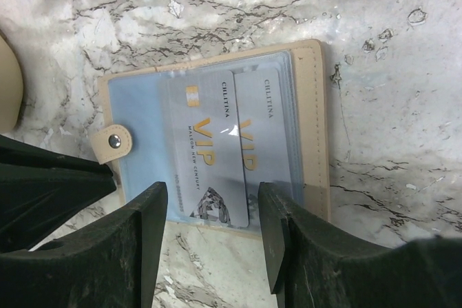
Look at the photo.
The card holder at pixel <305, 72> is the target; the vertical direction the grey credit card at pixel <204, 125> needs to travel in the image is up.
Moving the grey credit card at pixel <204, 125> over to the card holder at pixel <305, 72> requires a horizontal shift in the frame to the right.
